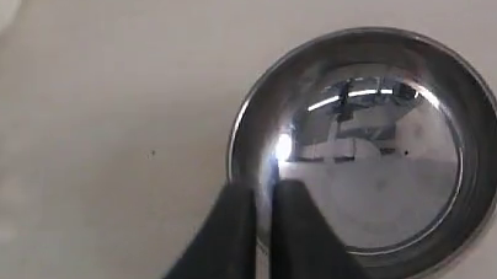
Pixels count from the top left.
Q: Locate a smooth bowl with one point.
A: x=389, y=150
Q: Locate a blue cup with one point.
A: I don't see a blue cup.
